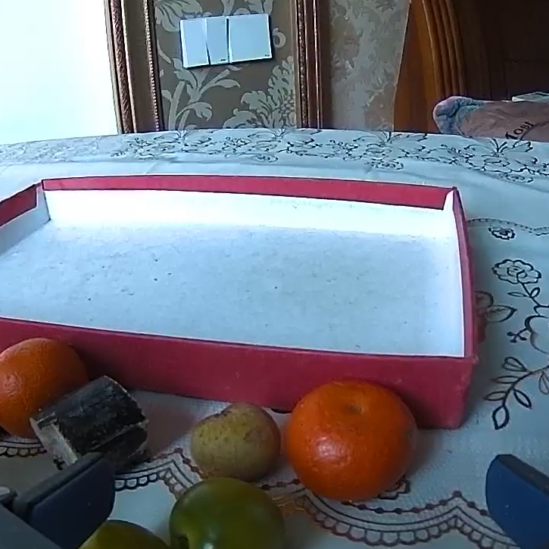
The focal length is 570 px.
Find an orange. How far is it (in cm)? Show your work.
Location: (347, 437)
Endpoints: (284, 440), (416, 440)
Size in the image = 416 - 284 = 132 px
Physical size ≈ 4.4 cm
Distance from the camera = focal length * physical size / size in the image = 570 * 4.4 / 132 = 19.0 cm
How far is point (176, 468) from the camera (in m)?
0.20
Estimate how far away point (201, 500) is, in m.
0.16
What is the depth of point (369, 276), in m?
0.32
